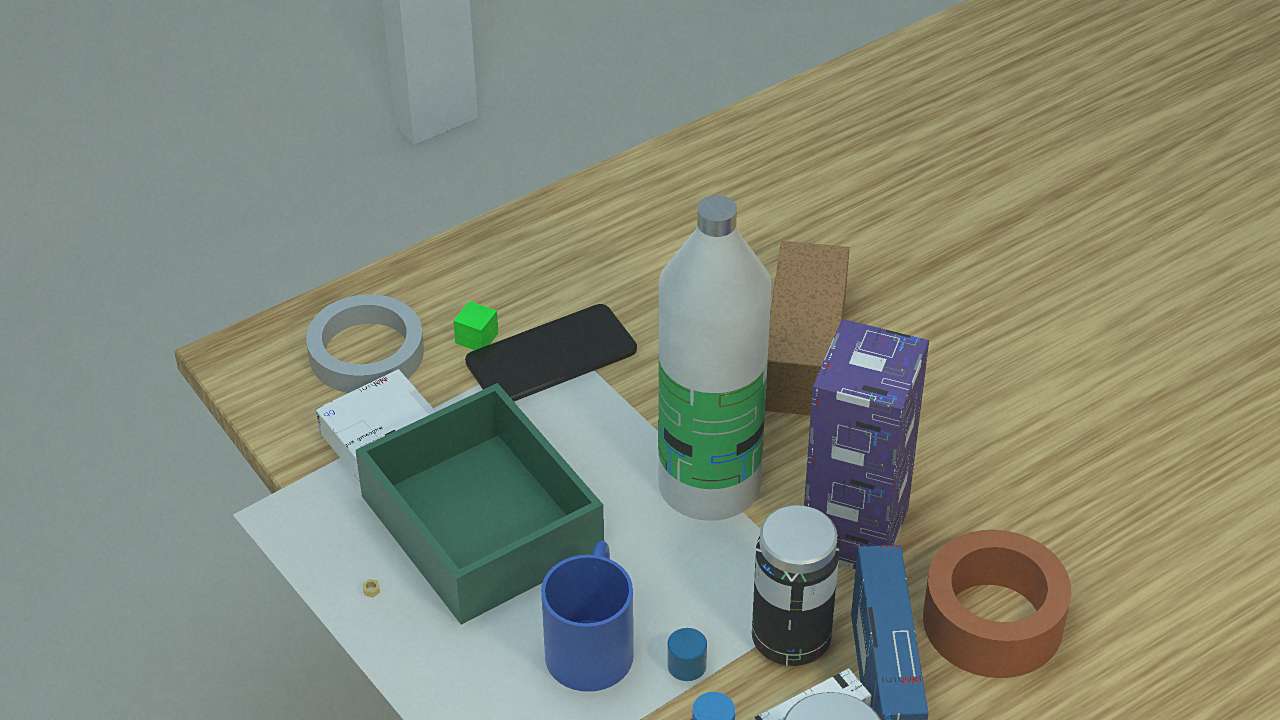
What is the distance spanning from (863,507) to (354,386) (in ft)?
1.582

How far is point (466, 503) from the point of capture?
1.882 meters

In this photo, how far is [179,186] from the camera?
3.170 metres

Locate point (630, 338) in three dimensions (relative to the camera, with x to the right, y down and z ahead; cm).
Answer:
(-0.9, -1.9, 201.3)

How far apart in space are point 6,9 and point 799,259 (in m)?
1.903

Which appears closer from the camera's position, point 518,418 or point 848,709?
point 848,709

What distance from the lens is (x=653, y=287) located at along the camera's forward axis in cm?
207.4

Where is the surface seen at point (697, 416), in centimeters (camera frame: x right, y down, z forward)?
(4.6, 4.5, 178.3)

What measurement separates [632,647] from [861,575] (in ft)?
0.622

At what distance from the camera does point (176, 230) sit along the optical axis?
10.186ft

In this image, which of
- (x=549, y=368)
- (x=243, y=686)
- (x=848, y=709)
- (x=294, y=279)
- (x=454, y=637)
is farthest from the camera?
(x=294, y=279)

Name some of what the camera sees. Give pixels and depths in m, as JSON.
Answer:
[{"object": "cylinder", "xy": [687, 654], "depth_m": 1.735}, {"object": "bin", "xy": [479, 501], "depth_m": 1.883}]

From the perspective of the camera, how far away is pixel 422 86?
3167 mm

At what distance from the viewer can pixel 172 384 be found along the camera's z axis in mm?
2894

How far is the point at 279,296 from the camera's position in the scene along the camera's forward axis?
9.876 feet

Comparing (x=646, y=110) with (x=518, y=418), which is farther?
(x=646, y=110)

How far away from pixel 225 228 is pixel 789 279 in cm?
133.2

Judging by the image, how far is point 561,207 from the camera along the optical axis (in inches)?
84.78
